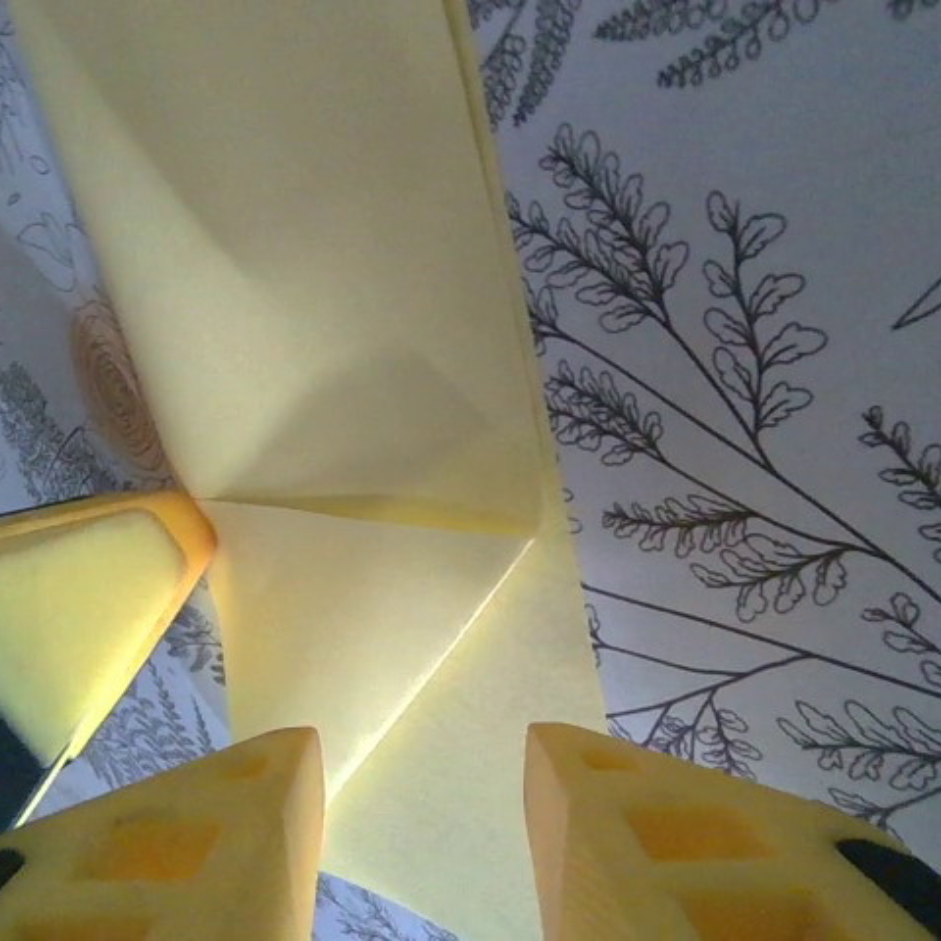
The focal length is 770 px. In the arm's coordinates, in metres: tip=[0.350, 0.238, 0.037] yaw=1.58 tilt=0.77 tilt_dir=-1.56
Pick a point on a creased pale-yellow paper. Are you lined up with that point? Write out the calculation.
Creased pale-yellow paper: pixel (281, 165)
Where the gripper would land, going straight down: (538, 667)
Gap right in the image ~ -0.045 m
Gap up in the image ~ 0.065 m
Image right, in the arm's axes = (cos(yaw), sin(yaw)) = (cos(1.58), sin(1.58)) = (-0.009, 1.000)
Image up, in the arm's axes = (-sin(yaw), cos(yaw)) = (-1.000, -0.009)
Move = gap right * image right + gap up * image up = -0.045 * (-0.009, 1.000) + 0.065 * (-1.000, -0.009) = (-0.065, -0.046) m
Goal = tip + move = (0.350, 0.238) + (-0.065, -0.046) = (0.285, 0.192) m
Length of the move = sqrt((-0.065)**2 + (-0.046)**2) = 0.080 m
Lined up (within 0.02 m)? 0.080 >= 0.02, so no
